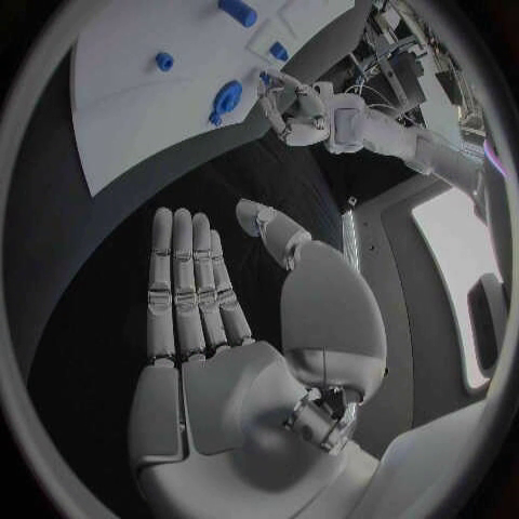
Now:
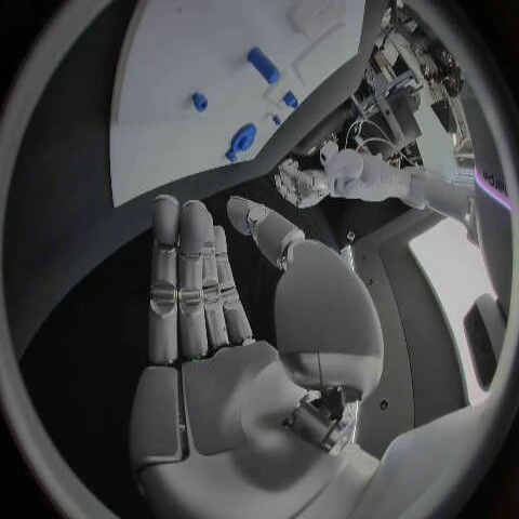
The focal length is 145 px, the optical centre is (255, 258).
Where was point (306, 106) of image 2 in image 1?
[299, 61]
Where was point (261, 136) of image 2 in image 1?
[248, 95]
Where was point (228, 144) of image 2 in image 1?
[210, 106]
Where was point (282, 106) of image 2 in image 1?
[270, 59]
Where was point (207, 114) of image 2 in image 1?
[174, 72]
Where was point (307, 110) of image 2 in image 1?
[300, 66]
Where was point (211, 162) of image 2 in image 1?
[193, 129]
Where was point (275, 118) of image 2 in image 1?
[262, 74]
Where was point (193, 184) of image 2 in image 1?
[176, 156]
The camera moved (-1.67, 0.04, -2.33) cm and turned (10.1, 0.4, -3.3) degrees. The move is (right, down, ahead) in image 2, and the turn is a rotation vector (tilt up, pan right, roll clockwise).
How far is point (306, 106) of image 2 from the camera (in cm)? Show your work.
In image 1: (299, 61)
Lens distortion: too large to triangulate
Estimated depth ~ 33.6 cm
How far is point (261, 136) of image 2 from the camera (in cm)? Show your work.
In image 1: (248, 95)
Lens distortion: too large to triangulate
Estimated depth ~ 33.4 cm
